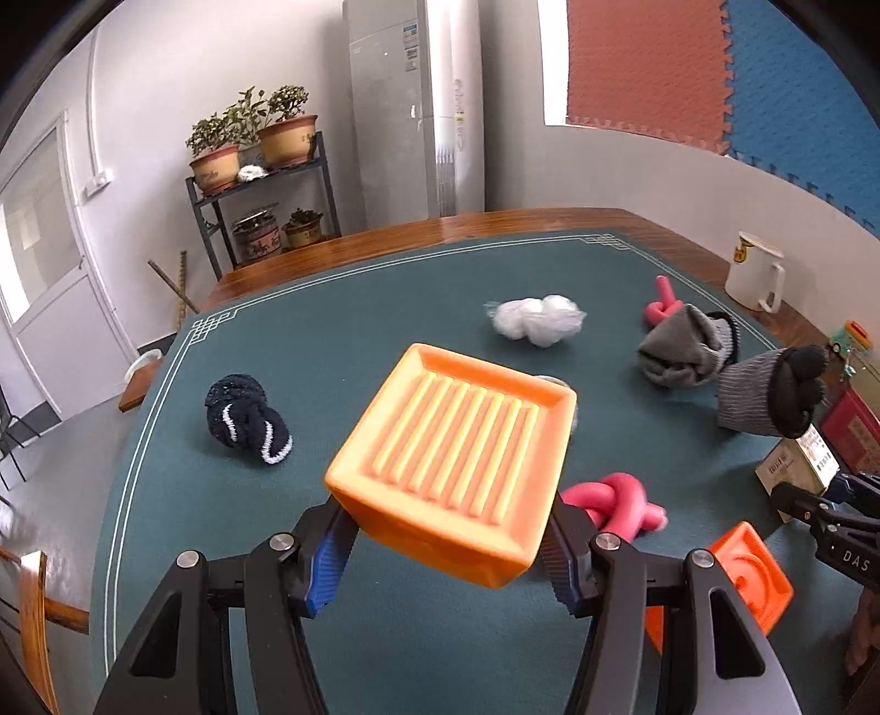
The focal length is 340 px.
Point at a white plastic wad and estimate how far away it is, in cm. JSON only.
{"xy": [537, 319], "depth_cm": 26.2}
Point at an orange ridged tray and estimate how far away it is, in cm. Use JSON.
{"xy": [457, 457], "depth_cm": 8.3}
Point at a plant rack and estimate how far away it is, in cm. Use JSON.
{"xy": [280, 174], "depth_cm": 102.2}
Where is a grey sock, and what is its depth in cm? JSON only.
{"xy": [685, 350], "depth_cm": 20.7}
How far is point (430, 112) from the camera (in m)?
0.889
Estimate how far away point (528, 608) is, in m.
0.138
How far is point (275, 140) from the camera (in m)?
0.913
